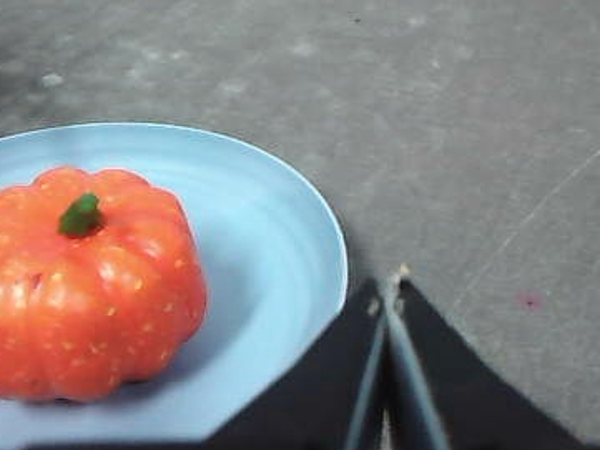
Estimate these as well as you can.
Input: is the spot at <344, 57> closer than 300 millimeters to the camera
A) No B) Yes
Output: A)
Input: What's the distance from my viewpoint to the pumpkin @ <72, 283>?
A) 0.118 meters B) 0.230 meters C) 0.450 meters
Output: B)
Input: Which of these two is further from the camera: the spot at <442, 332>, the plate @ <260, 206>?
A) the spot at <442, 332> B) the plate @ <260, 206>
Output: B)
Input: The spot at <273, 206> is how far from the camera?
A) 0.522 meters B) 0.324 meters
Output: B)
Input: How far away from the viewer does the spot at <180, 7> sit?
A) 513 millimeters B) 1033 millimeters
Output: A)
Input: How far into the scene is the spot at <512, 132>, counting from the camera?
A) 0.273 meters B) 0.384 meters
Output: B)
